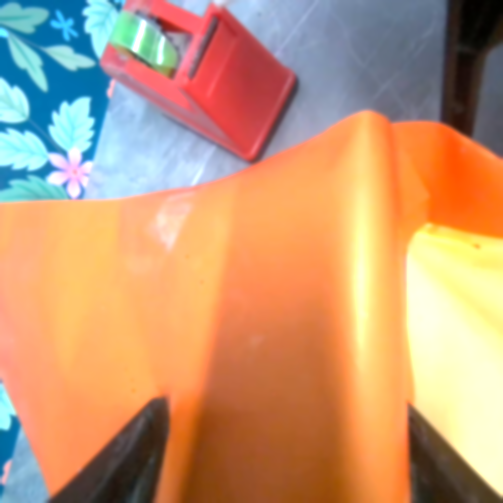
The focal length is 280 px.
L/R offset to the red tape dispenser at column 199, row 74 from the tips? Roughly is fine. Relative to the jaws, the side-to-side position of the red tape dispenser at column 199, row 74 is 42 millimeters left.
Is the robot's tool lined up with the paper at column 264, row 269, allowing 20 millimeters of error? no
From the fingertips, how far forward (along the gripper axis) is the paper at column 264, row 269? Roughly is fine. Moving straight along its axis, the tool tip reaches the level of the paper at column 264, row 269 after 17 millimeters.
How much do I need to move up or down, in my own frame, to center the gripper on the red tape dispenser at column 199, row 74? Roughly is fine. The up/down move of the end effector in its own frame that lines it up with the red tape dispenser at column 199, row 74 is 102 millimeters up.
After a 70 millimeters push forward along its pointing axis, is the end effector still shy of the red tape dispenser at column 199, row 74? yes
